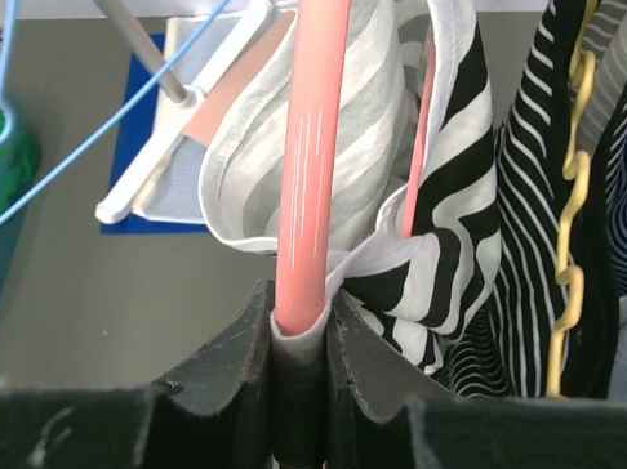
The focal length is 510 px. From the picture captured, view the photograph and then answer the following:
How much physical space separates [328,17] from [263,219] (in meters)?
0.12

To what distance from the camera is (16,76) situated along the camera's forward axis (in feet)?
2.56

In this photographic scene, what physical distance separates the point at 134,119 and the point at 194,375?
701 mm

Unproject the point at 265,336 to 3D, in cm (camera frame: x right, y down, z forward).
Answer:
(-1.0, 2.0, 10.0)

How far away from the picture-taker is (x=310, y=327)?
4.30 inches

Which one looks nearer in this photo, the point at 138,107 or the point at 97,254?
the point at 97,254

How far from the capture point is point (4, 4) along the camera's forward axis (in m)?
0.79

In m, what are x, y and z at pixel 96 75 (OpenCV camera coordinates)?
(-0.327, -0.240, 0.751)

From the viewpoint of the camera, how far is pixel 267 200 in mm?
215

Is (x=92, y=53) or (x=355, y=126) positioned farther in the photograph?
(x=92, y=53)

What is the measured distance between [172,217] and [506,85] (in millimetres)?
453

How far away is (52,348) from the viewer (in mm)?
636

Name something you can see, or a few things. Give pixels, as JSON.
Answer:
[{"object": "thin salmon-pink plastic hanger", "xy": [318, 126]}]

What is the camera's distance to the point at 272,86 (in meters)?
0.20

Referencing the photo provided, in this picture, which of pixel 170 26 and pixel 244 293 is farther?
pixel 170 26

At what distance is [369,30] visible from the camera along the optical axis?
173mm

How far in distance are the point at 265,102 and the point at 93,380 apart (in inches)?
20.82

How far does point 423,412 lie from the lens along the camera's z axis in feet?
0.11
